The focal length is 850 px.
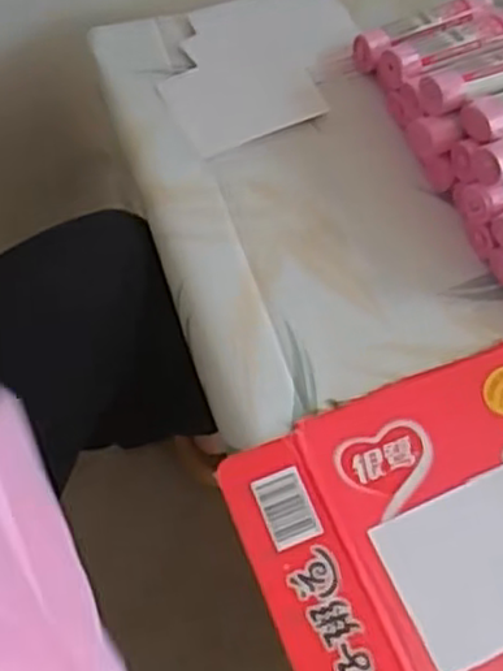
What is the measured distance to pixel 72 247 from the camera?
21.33 inches

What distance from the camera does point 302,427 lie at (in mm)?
508

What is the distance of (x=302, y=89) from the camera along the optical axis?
600 mm

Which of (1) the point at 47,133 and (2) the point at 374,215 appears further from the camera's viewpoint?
(1) the point at 47,133

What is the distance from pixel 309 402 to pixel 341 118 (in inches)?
8.23

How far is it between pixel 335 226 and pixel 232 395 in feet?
0.436

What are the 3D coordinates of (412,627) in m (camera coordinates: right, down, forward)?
(0.082, 0.147, 0.474)

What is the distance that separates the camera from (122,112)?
593 millimetres

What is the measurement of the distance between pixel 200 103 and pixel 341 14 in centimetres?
12.9

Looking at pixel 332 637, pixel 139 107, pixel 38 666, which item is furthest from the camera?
pixel 139 107

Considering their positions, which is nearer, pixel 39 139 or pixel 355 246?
pixel 355 246

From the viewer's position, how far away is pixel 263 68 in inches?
23.65

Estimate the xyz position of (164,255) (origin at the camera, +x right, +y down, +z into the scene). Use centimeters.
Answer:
(-5.6, -5.2, 54.6)

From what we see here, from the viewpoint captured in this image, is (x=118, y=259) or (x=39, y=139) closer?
(x=118, y=259)

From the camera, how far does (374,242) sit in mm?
566

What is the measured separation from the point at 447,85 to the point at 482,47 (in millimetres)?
70

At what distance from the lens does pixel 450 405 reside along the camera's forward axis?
0.526 meters

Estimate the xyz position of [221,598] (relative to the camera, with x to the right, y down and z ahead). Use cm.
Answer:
(-3.1, 25.1, 88.5)

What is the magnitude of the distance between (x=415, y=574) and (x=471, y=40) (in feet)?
1.144

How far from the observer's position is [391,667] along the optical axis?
0.465m

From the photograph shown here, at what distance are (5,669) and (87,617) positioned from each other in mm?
52

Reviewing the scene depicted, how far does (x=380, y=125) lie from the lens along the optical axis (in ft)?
1.971

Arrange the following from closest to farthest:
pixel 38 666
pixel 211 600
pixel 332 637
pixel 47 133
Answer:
pixel 38 666 → pixel 332 637 → pixel 47 133 → pixel 211 600
